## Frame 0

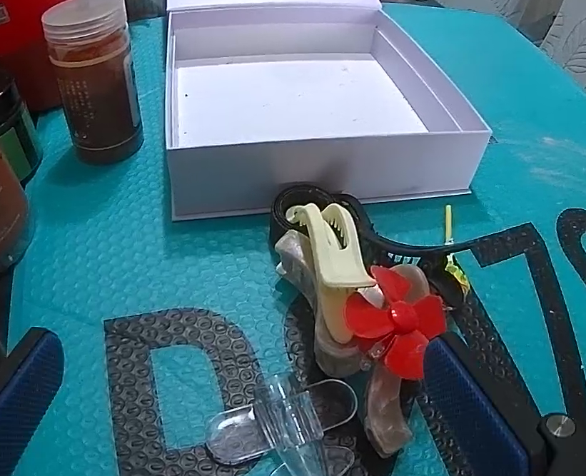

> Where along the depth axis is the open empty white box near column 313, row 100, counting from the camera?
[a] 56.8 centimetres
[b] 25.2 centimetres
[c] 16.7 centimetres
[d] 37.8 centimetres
d
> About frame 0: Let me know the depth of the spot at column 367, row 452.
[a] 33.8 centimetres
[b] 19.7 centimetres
b
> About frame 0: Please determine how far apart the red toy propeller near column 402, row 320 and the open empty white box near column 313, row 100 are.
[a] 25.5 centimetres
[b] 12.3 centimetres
a
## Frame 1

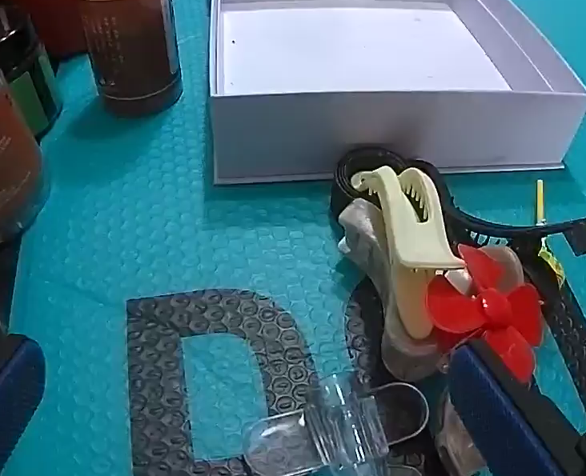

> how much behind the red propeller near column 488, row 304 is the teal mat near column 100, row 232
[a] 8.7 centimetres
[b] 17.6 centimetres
a
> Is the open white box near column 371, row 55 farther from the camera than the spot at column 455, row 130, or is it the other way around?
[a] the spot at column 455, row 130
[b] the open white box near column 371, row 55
b
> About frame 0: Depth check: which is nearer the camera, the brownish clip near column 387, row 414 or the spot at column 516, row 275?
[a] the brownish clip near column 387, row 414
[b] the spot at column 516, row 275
a
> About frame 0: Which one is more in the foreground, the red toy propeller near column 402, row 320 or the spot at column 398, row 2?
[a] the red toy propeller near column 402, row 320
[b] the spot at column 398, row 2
a
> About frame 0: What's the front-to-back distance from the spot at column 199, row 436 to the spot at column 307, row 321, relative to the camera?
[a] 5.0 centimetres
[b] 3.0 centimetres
a
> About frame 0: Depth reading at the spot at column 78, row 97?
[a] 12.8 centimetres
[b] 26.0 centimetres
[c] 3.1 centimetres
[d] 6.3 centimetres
b
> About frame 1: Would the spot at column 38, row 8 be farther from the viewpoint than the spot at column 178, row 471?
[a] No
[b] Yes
b
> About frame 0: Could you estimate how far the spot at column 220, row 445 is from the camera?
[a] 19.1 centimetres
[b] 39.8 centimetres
a
